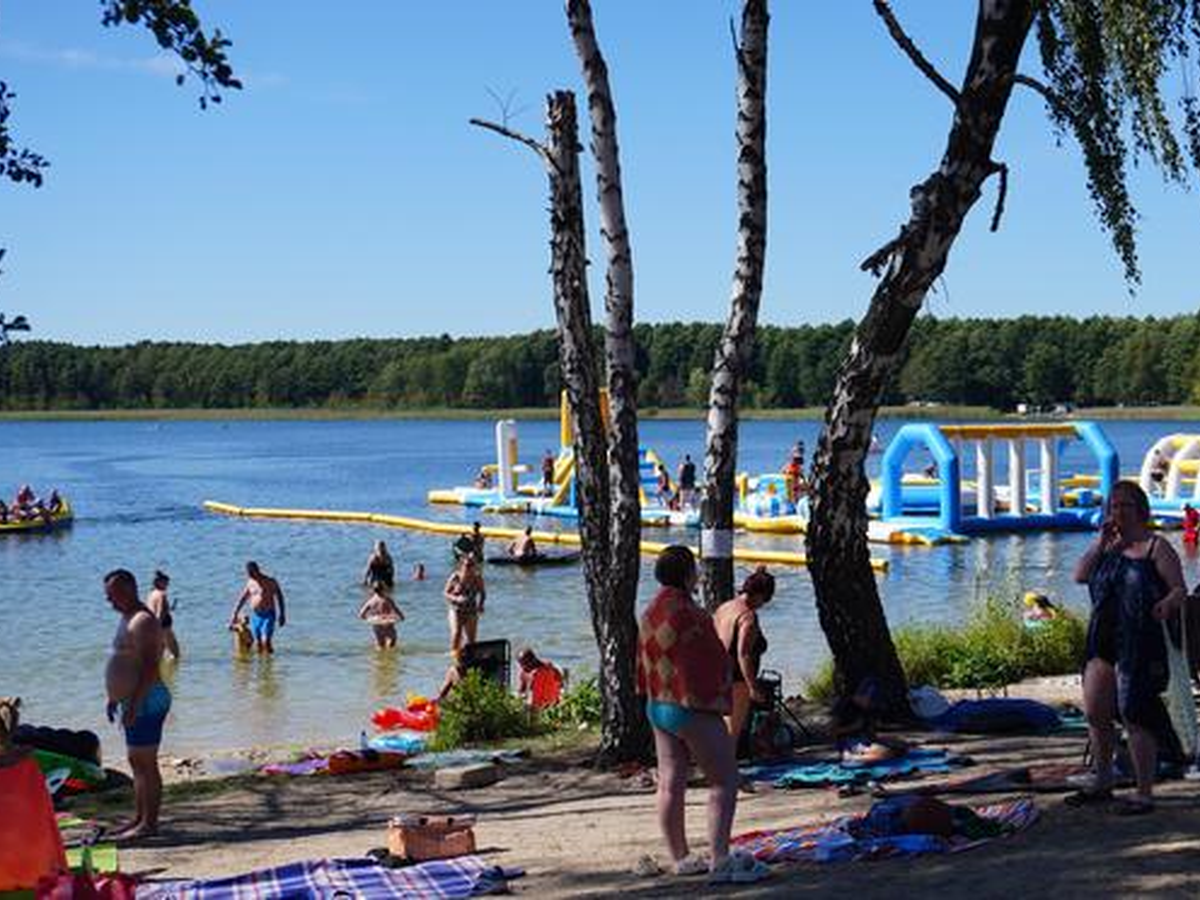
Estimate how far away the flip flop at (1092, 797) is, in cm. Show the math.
Edges: (1064, 800), (1113, 794)
Real size ≈ 20.6 cm
Size in pixels = √((1113 - 1064)² + (800 - 794)²) = 49 px
Focal length ≈ 1890 px
Distance from the camera = focal length · real size / size in pixels = 1890 · 20.6 / 49 = 794.6 cm
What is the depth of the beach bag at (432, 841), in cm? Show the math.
Edges: (386, 839), (476, 840)
Real size ≈ 37.6 cm
Size in pixels = √((476 - 386)² + (840 - 839)²) = 90 px
Distance from the camera = focal length · real size / size in pixels = 1890 · 37.6 / 90 = 789.6 cm
